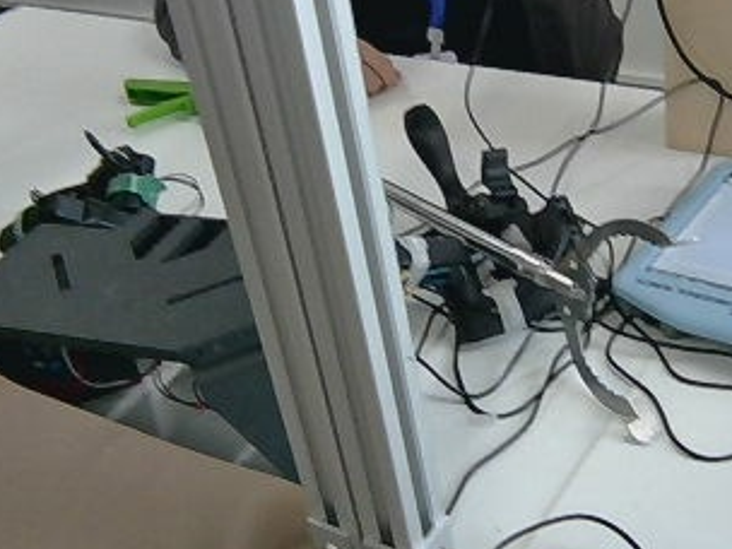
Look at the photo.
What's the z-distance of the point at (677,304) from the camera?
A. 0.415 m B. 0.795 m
B.
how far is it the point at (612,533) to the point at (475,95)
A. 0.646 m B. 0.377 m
A.
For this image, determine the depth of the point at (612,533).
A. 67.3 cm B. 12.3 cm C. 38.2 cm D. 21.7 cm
A.
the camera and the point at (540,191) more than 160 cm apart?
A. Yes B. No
B.
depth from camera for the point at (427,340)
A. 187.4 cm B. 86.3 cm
B.
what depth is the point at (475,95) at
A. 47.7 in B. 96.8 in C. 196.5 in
A.
